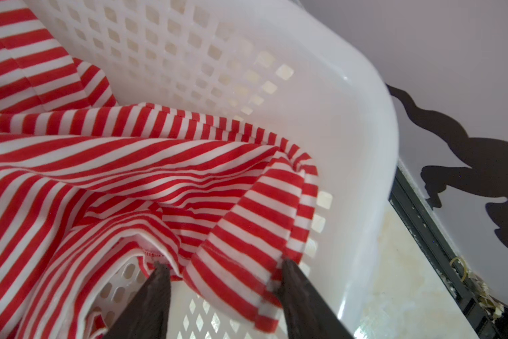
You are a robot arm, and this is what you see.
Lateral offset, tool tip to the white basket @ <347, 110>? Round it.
It's 5 cm to the right.

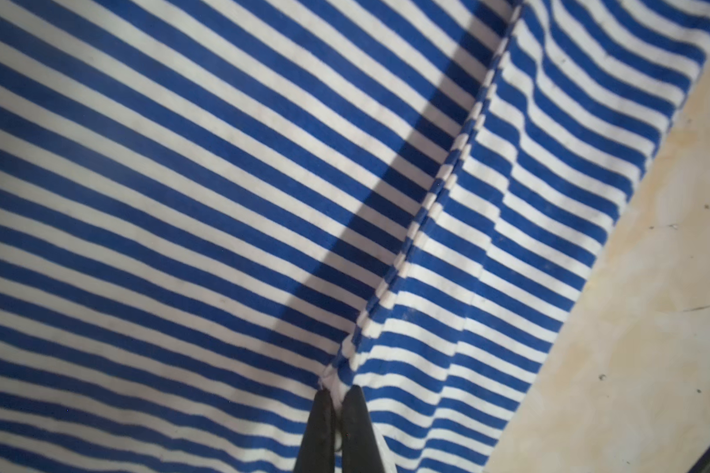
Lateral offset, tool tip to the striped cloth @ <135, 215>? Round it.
It's 6 cm to the left.

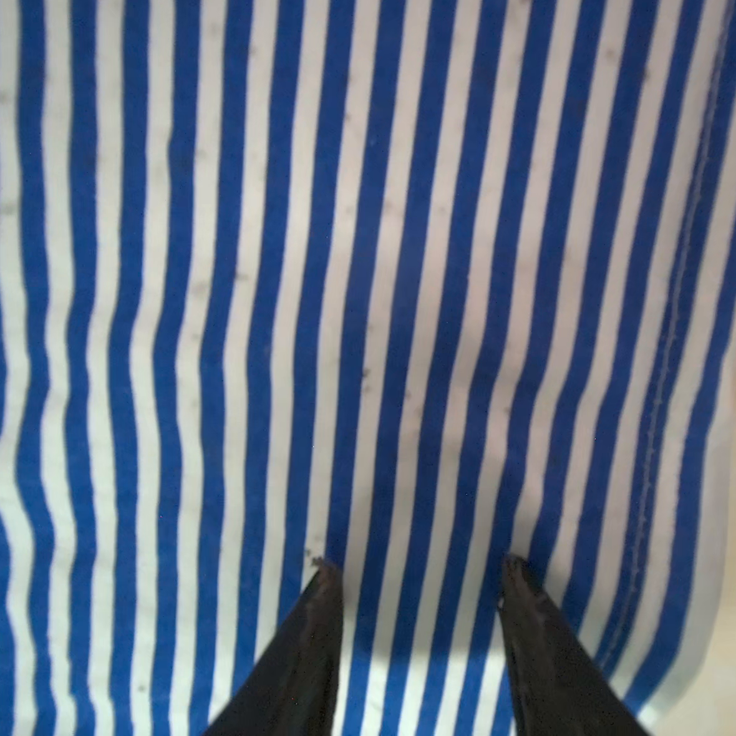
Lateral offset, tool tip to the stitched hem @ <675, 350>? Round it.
It's 6 cm to the right.

